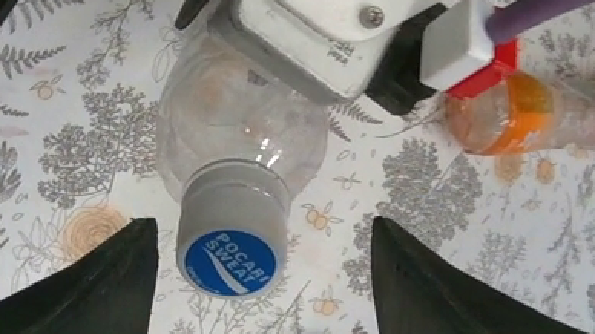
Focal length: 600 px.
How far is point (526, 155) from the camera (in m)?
0.471
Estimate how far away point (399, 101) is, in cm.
15.9
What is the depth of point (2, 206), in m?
0.335
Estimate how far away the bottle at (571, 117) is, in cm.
42.5
